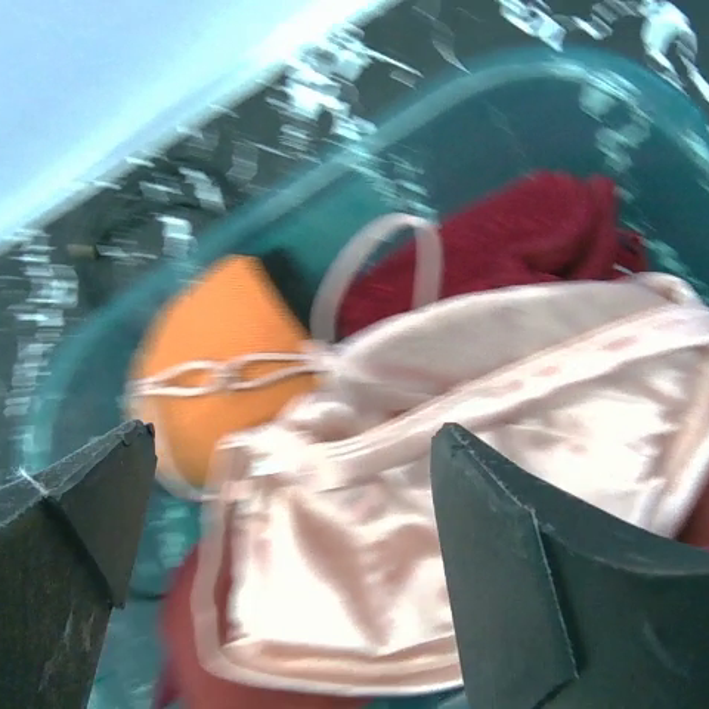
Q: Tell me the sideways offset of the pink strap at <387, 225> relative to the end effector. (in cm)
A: right 4.5
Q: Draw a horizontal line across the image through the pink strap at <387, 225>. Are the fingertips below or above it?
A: below
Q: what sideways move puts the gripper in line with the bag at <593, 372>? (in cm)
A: right 10.6
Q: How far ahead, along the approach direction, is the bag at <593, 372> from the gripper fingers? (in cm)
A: 6.1
